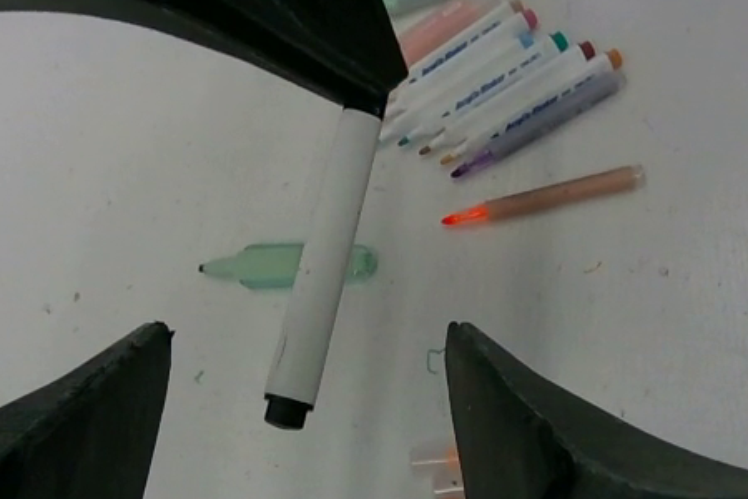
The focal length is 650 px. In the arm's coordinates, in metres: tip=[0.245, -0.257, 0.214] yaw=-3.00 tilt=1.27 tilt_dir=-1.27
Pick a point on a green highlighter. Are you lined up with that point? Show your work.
Green highlighter: pixel (266, 266)
Where the gripper would land if lowered vertically: (510, 416)
Gap right in the image ~ -0.134 m
Gap up in the image ~ 0.090 m
Image right, in the arm's axes = (cos(yaw), sin(yaw)) = (cos(-3.00), sin(-3.00)) = (-0.990, -0.141)
Image up, in the arm's axes = (-sin(yaw), cos(yaw)) = (0.141, -0.990)
Move = gap right * image right + gap up * image up = -0.134 * (-0.990, -0.141) + 0.090 * (0.141, -0.990) = (0.145, -0.070) m
Target = tip + move = (0.245, -0.257) + (0.145, -0.070) = (0.390, -0.327) m
Distance to move = sqrt(0.145**2 + (-0.070)**2) = 0.161 m
Lined up (within 0.02 m)? 0.161 >= 0.02, so no
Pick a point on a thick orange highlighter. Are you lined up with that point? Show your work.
Thick orange highlighter: pixel (617, 180)
Where the gripper would land if lowered vertically: (510, 416)
Gap right in the image ~ 0.065 m
Gap up in the image ~ 0.112 m
Image right, in the arm's axes = (cos(yaw), sin(yaw)) = (cos(-3.00), sin(-3.00)) = (-0.990, -0.141)
Image up, in the arm's axes = (-sin(yaw), cos(yaw)) = (0.141, -0.990)
Move = gap right * image right + gap up * image up = 0.065 * (-0.990, -0.141) + 0.112 * (0.141, -0.990) = (-0.049, -0.120) m
Target = tip + move = (0.245, -0.257) + (-0.049, -0.120) = (0.196, -0.377) m
Distance to move = sqrt((-0.049)**2 + (-0.120)**2) = 0.130 m
Lined up (within 0.02 m)? 0.130 >= 0.02, so no
